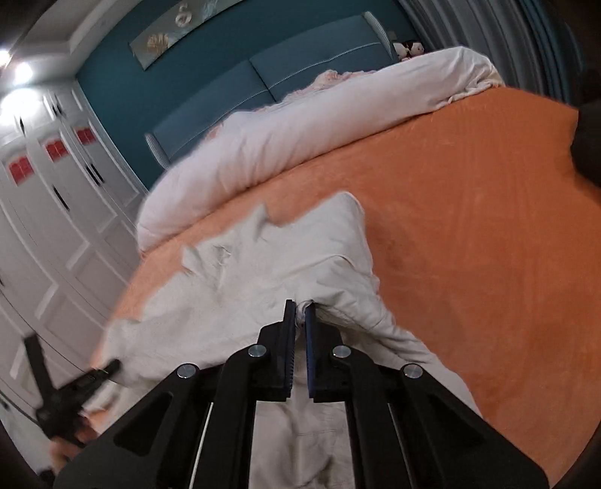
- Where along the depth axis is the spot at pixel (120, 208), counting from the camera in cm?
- Approximately 148.3 centimeters.
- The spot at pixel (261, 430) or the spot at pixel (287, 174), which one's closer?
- The spot at pixel (261, 430).
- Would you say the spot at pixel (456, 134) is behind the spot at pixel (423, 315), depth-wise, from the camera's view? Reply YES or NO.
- YES.
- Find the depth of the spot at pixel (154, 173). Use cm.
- Approximately 172.9 centimeters.
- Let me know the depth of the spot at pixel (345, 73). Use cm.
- Approximately 107.9 centimeters.
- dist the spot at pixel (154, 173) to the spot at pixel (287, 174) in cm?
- Approximately 170.3 centimeters.
